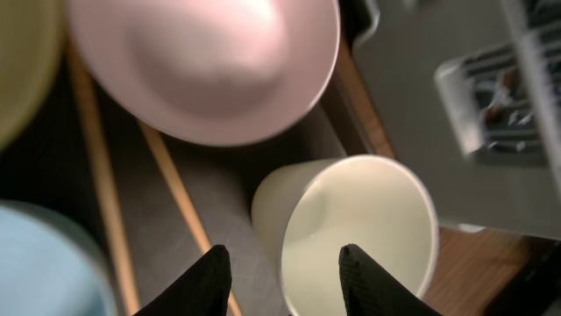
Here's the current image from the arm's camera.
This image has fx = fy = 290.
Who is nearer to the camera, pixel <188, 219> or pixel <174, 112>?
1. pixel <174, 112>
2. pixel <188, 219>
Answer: 1.
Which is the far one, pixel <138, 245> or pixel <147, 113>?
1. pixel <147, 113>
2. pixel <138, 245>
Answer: 2.
